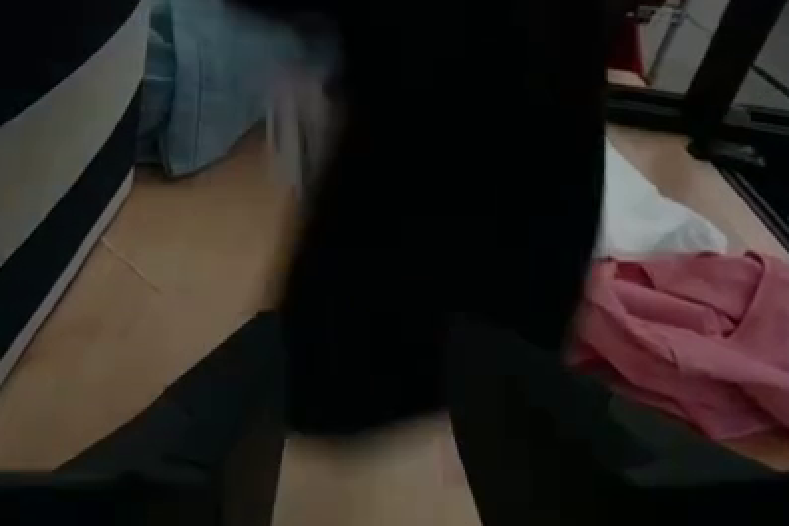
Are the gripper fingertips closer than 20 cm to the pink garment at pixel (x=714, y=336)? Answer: No
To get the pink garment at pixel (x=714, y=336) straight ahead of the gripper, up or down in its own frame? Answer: Down
